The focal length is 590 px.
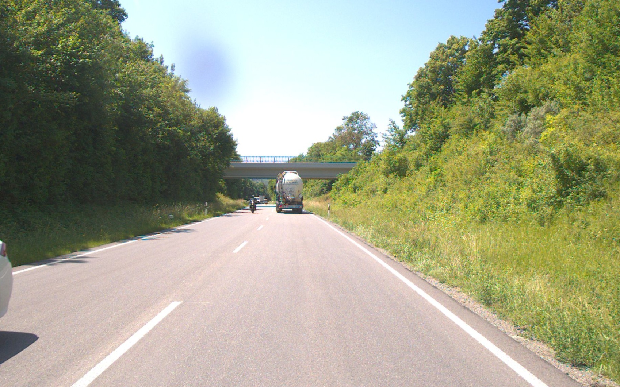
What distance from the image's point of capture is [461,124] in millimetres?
49748

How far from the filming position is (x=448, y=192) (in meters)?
30.7

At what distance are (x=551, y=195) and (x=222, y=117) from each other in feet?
199

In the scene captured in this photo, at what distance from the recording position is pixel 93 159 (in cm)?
2997

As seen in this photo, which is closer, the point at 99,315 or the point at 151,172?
the point at 99,315

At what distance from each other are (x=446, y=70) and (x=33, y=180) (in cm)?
5347

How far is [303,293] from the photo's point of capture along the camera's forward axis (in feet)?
31.0

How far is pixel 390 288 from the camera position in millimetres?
10064

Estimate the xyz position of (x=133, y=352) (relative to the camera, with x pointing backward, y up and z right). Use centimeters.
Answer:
(-569, -146, -170)

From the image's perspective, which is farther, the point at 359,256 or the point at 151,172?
the point at 151,172

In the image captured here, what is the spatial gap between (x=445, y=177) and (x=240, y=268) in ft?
94.2

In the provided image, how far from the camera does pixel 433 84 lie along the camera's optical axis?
6963cm

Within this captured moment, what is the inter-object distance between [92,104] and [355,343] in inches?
1013

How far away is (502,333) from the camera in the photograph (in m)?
6.70

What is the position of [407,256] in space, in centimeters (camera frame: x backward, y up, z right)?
(-1483, -153, 246)

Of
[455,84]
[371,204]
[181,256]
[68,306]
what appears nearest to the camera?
[68,306]

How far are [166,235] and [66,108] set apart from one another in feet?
22.9

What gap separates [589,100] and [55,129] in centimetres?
2239

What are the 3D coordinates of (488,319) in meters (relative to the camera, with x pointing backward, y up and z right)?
(-7.48, -1.53, 2.27)

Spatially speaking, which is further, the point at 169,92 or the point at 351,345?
the point at 169,92

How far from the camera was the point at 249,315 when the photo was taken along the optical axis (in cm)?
760

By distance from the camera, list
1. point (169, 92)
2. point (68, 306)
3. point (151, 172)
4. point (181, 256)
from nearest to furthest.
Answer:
point (68, 306)
point (181, 256)
point (151, 172)
point (169, 92)

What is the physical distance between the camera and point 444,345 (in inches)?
240
